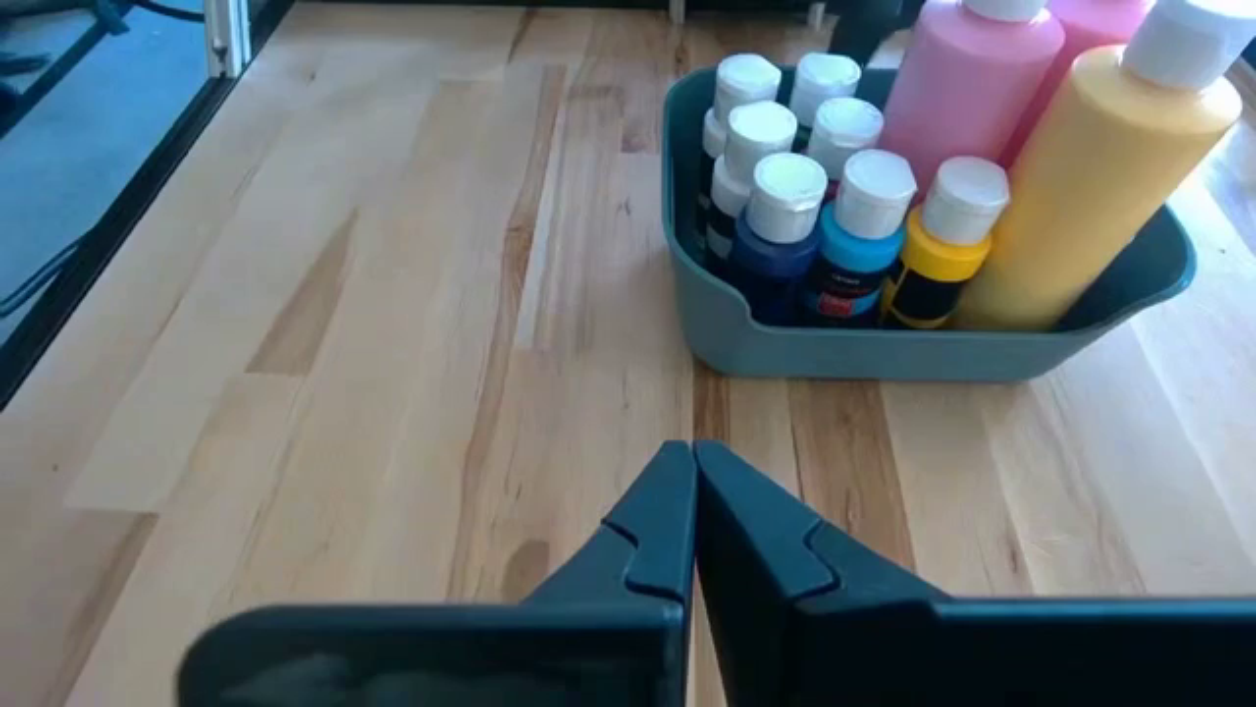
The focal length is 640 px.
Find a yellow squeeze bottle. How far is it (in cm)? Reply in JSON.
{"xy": [1145, 108], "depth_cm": 19.2}
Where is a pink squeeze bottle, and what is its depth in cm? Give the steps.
Pixel: (988, 42)
Edge pixels: (907, 55), (1020, 118)
Size in pixels = sqrt((1020 - 907)^2 + (118 - 55)^2) = 129 px
Physical size: about 4.7 cm
Distance from the camera = focal length * physical size / size in pixels = 640 * 4.7 / 129 = 23.3 cm
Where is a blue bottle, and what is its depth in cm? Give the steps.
Pixel: (860, 218)
Edge pixels: (818, 230), (900, 251)
Size in pixels = sqrt((900 - 818)^2 + (251 - 230)^2) = 85 px
Physical size: about 3.2 cm
Distance from the camera = focal length * physical size / size in pixels = 640 * 3.2 / 85 = 24.1 cm
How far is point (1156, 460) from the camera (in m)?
0.276
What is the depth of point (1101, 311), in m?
0.259
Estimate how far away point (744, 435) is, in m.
0.283
